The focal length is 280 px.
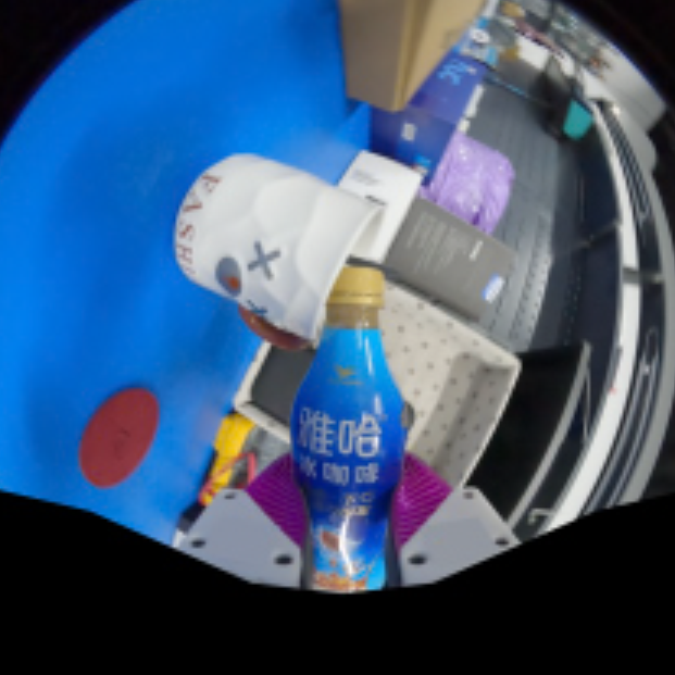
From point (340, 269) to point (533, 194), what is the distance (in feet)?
3.139

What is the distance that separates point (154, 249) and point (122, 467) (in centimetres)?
16.4

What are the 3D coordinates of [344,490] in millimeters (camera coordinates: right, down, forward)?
(2, 61, 102)

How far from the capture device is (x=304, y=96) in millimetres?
150

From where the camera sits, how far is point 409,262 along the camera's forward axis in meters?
0.427

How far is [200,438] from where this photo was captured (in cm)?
30.0

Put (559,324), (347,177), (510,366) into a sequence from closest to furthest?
(347,177), (510,366), (559,324)

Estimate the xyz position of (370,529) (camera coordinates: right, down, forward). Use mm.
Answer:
(14, 87, 106)

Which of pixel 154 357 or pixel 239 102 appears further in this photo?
pixel 154 357

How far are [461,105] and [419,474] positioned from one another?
0.375 m

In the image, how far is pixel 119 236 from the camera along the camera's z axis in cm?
9.3

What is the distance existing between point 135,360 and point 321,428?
127 millimetres

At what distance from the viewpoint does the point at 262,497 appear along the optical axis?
3.70 inches

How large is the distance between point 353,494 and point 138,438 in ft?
0.559

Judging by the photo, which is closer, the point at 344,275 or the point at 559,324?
the point at 344,275

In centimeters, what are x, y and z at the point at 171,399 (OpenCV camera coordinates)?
(-13.9, 5.2, 20.4)

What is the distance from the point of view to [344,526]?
0.104m

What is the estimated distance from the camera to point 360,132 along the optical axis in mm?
285

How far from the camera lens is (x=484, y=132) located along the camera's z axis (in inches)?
27.76

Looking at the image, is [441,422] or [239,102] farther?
[441,422]

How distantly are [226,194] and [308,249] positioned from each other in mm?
50

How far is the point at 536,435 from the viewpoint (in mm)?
356

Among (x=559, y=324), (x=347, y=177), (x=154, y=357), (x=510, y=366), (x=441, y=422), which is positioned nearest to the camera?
(x=154, y=357)
